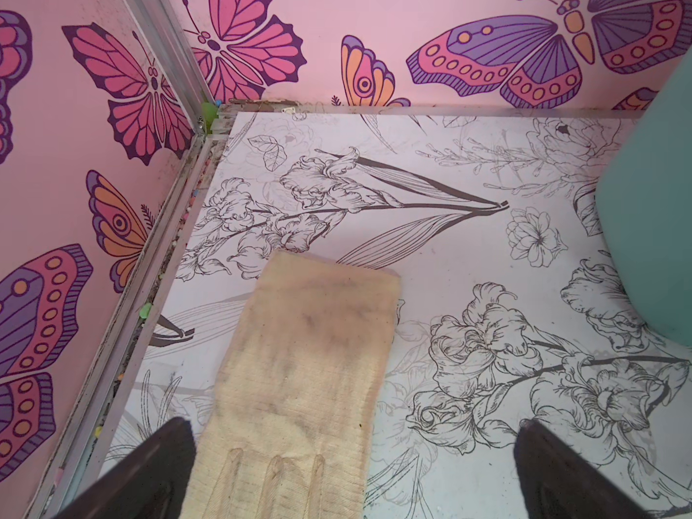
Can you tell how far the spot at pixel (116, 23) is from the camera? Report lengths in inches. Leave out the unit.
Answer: 13.7
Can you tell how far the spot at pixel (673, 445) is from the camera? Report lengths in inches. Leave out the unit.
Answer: 9.2
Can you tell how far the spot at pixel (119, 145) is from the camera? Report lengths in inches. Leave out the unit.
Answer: 14.3
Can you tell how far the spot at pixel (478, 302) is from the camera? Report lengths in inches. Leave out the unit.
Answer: 11.7
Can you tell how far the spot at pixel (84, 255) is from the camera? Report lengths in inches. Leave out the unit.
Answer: 13.1
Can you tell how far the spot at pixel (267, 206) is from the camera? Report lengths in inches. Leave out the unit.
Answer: 14.5
